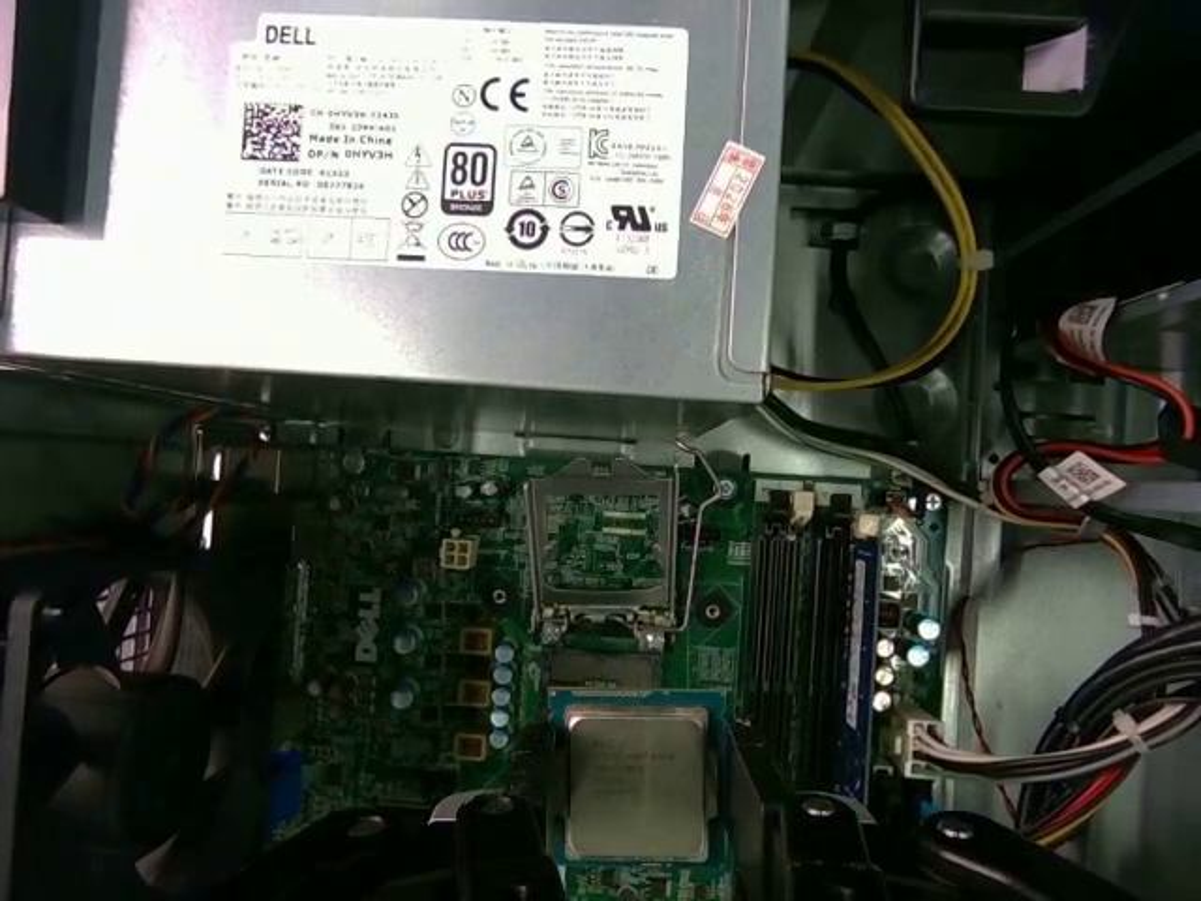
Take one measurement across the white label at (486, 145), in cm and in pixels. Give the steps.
Real span: about 7.6 cm
Endpoints: (230, 135), (682, 154)
Apparent span = sqrt((682 - 230)^2 + (154 - 135)^2) = 452 px
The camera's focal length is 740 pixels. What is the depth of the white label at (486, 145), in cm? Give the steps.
Depth = focal length * real span / apparent span = 740 * 7.6 / 452 = 12.4 cm
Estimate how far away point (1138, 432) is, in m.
0.262
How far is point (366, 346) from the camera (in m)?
0.123
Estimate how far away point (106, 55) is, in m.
0.126
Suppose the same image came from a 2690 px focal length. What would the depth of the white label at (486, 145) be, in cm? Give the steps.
Depth = focal length * real span / apparent span = 2690 * 7.6 / 452 = 45.2 cm
